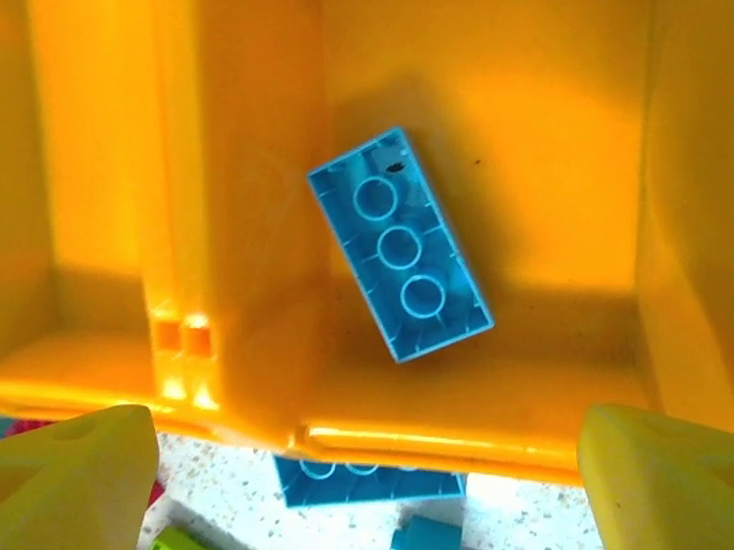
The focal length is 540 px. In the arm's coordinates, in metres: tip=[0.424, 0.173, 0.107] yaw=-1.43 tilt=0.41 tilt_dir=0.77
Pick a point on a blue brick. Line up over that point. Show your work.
Blue brick: at (398, 244)
Going straight down, the gripper lands at: (422, 318)
Error right in the image ≈ -0.007 m
Error up in the image ≈ 0.022 m
Image right, in the arm's axes = (cos(yaw), sin(yaw)) = (cos(-1.43), sin(-1.43)) = (0.140, -0.990)
Image up, in the arm's axes = (-sin(yaw), cos(yaw)) = (0.990, 0.140)
Move = error right * image right + error up * image up = -0.007 * (0.140, -0.990) + 0.022 * (0.990, 0.140) = (0.021, 0.010) m
Target = tip + move = (0.424, 0.173) + (0.021, 0.010) = (0.445, 0.183) m
Distance to move = sqrt(0.021^2 + 0.010^2) = 0.023 m
Lined up already (within 0.02 m)? 0.023 >= 0.02, so no
